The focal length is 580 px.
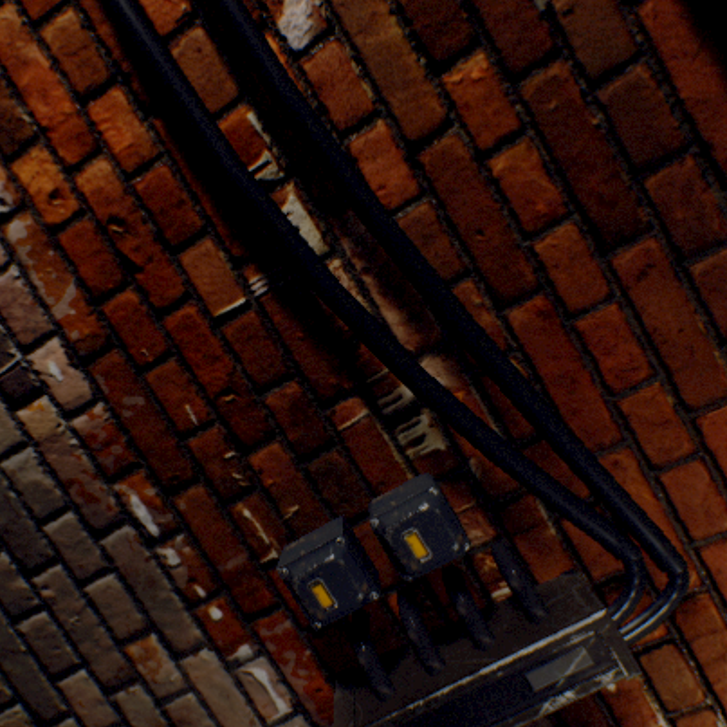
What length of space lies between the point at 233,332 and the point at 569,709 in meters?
1.01

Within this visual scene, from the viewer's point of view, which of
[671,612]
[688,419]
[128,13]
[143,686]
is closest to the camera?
[128,13]

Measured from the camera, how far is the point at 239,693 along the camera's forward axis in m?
1.19

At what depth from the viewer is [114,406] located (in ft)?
3.68

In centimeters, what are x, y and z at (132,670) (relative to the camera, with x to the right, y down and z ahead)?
(-51, 67, 119)

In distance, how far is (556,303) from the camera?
1038 millimetres

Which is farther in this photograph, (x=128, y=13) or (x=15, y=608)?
(x=15, y=608)

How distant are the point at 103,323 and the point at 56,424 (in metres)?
0.24

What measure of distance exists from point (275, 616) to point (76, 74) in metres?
1.12

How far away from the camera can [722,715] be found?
1137 mm

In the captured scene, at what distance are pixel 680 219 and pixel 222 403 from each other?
0.85 m

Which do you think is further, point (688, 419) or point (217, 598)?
point (217, 598)

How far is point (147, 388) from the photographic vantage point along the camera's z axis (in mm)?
1116

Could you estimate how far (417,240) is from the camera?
3.43ft

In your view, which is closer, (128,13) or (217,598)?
(128,13)

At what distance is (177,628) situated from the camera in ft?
3.86

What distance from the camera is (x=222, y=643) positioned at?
1178 mm

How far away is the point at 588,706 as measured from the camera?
116 centimetres

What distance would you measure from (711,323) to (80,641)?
1372 mm

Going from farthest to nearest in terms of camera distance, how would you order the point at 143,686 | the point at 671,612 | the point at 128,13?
the point at 143,686, the point at 671,612, the point at 128,13

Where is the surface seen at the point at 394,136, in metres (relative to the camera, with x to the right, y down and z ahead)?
(0.05, -0.39, 1.02)

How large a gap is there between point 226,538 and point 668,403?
86 cm

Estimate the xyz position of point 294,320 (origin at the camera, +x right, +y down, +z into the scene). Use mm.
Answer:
(-134, -80, 1088)
